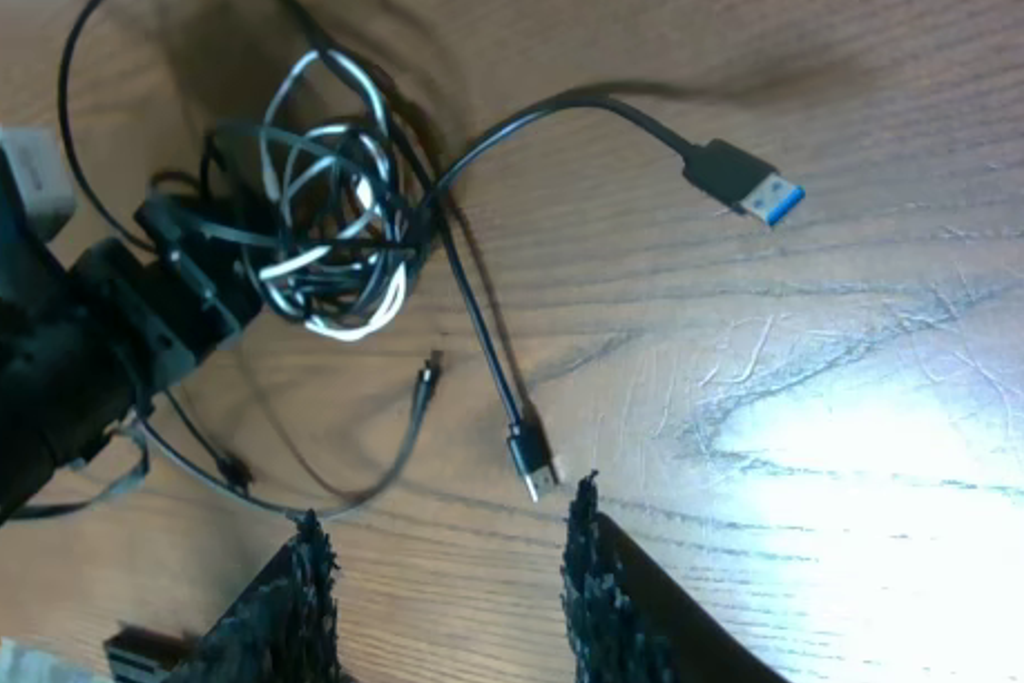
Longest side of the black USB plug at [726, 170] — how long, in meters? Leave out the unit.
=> 0.037
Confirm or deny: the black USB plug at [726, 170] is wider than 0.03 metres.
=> No.
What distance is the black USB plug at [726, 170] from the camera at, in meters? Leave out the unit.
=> 0.243
